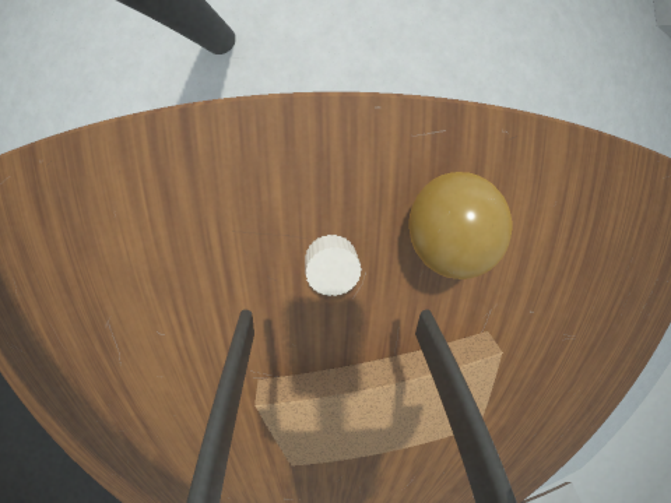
Q: Judge whether the cap at (x=332, y=266) lies more than 4 inches away from the camera. Reply YES or NO.
A: YES
Q: Judge whether the box at (x=369, y=404) lies more than 3 inches away from the camera. Reply YES or NO.
A: YES
Q: Judge whether the surface at (x=452, y=493) lies more than 30 inches away from the camera. Reply YES or NO.
A: NO
